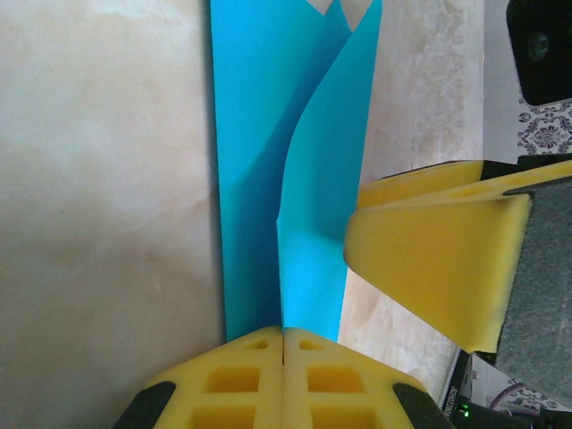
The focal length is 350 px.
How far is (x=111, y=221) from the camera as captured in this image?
2.51 inches

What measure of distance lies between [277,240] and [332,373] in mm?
36

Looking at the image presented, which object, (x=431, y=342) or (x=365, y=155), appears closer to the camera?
(x=365, y=155)

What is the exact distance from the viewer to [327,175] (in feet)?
0.342

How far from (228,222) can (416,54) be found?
186mm

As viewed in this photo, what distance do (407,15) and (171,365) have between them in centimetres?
20.8

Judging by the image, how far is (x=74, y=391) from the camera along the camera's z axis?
0.197ft

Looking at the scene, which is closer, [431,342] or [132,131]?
[132,131]

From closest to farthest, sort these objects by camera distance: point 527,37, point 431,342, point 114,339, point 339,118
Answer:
1. point 114,339
2. point 339,118
3. point 527,37
4. point 431,342

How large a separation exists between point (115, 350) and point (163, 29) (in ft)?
0.209

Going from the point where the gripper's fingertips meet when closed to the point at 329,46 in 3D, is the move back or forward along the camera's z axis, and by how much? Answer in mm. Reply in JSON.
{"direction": "forward", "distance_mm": 21}

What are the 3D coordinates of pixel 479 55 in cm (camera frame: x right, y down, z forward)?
(23.3, -18.9, 40.7)

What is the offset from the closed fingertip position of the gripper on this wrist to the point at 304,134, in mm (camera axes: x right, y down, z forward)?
(6, -57, 4)

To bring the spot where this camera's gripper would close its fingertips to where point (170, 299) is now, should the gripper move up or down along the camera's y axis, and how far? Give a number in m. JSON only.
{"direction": "up", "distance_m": 0.017}

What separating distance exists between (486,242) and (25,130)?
8.3cm

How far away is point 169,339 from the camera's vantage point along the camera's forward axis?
76mm

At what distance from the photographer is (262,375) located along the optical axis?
0.222 feet

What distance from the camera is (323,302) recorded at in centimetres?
10.7

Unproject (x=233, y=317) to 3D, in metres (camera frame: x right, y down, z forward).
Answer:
(-0.012, 0.025, 0.087)

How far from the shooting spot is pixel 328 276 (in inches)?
4.22

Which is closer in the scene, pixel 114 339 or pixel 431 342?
pixel 114 339

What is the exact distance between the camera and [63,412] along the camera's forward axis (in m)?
0.059

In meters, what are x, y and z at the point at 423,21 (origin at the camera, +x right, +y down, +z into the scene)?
(0.089, -0.122, 0.217)

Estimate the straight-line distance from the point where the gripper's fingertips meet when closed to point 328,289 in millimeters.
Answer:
23

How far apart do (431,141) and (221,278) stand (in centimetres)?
21.1

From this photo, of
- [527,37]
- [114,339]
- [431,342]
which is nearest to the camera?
[114,339]

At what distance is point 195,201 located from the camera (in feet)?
0.261
